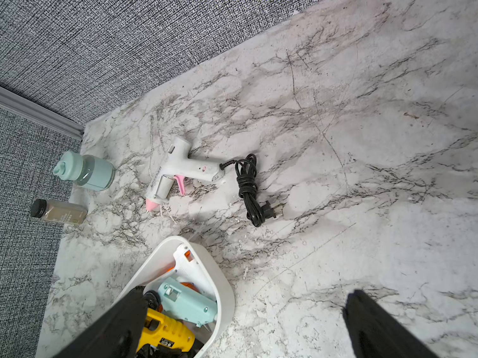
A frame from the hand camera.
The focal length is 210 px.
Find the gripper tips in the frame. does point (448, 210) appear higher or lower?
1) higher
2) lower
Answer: 1)
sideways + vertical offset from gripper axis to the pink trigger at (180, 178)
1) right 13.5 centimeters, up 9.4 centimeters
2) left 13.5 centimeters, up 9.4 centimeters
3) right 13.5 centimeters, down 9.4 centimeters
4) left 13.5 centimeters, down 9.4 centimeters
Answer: 4)
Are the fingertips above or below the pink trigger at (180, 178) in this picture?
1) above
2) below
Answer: 2)
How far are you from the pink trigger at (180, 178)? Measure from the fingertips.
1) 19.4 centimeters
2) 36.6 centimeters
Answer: 2)
